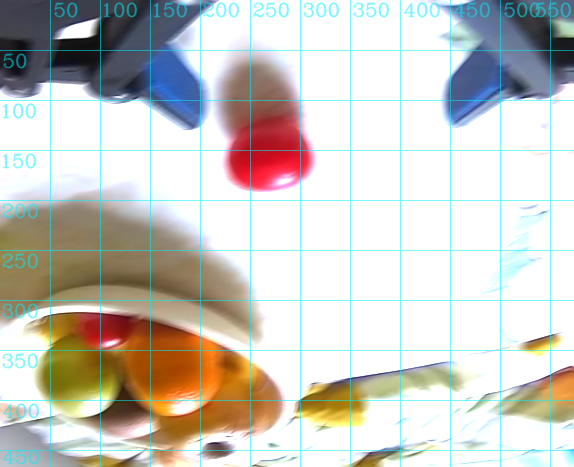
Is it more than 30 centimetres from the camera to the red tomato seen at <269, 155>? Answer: no
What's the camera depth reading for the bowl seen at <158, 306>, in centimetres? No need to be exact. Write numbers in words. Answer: twenty-one centimetres
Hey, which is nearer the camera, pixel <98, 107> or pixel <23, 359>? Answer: pixel <98, 107>
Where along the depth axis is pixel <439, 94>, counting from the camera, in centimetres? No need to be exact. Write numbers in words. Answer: seventeen centimetres
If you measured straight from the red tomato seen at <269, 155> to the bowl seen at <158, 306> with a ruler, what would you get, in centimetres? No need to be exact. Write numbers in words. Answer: ten centimetres
